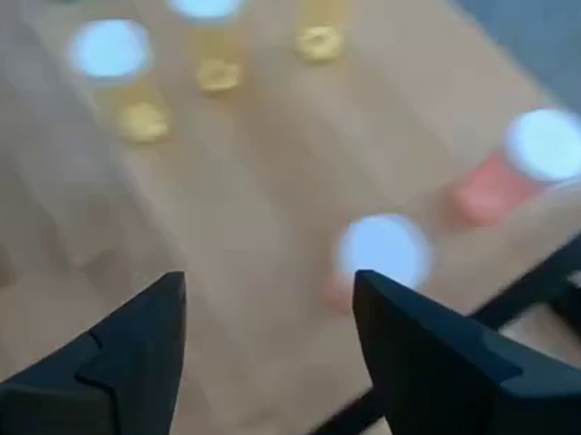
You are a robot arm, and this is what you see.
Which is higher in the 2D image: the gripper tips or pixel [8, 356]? The gripper tips
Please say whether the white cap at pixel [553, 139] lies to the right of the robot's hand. Yes
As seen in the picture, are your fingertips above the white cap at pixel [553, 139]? No
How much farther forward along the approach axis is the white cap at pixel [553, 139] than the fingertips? About 5.5 centimetres
